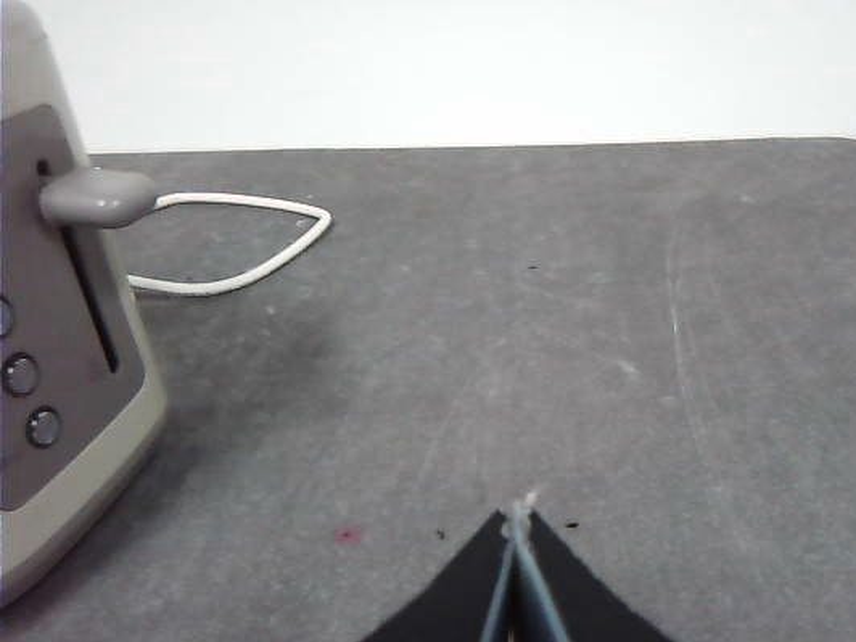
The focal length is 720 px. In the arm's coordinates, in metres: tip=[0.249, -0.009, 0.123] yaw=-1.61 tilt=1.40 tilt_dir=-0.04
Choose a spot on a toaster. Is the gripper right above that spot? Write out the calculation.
Toaster: pixel (57, 388)
Spot straight below the gripper: below the picture
Offset right in the picture: about -0.155 m
Offset up in the picture: about 0.107 m
Picture right, in the arm's axes = (cos(yaw), sin(yaw)) = (cos(-1.61), sin(-1.61)) = (-0.039, -0.999)
Picture up, in the arm's axes = (-sin(yaw), cos(yaw)) = (0.999, -0.039)
Move = offset right * picture right + offset up * picture up = -0.155 * (-0.039, -0.999) + 0.107 * (0.999, -0.039) = (0.113, 0.151) m
Target = tip + move = (0.249, -0.009) + (0.113, 0.151) = (0.362, 0.142) m
Distance to move = sqrt(0.113^2 + 0.151^2) = 0.189 m
Lined up (within 0.02 m)? 0.189 >= 0.02, so no
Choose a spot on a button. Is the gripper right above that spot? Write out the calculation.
Button: pixel (20, 375)
Spot straight below the gripper: below the picture
Offset right in the picture: about -0.157 m
Offset up in the picture: about 0.095 m
Picture right, in the arm's axes = (cos(yaw), sin(yaw)) = (cos(-1.61), sin(-1.61)) = (-0.039, -0.999)
Picture up, in the arm's axes = (-sin(yaw), cos(yaw)) = (0.999, -0.039)
Move = offset right * picture right + offset up * picture up = -0.157 * (-0.039, -0.999) + 0.095 * (0.999, -0.039) = (0.101, 0.153) m
Target = tip + move = (0.249, -0.009) + (0.101, 0.153) = (0.350, 0.144) m
Distance to move = sqrt(0.101^2 + 0.153^2) = 0.183 m
Lined up (within 0.02 m)? 0.183 >= 0.02, so no
